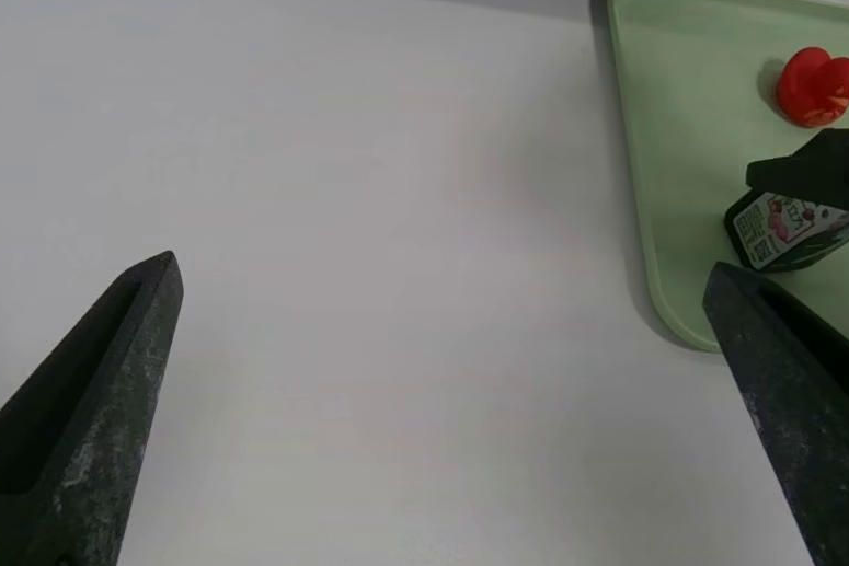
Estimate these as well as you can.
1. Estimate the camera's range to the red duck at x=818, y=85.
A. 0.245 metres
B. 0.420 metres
B. 0.420 metres
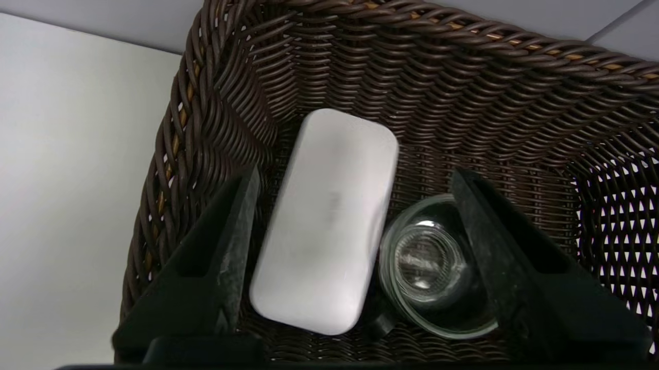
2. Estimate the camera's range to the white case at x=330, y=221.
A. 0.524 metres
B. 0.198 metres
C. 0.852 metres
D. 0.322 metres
B. 0.198 metres
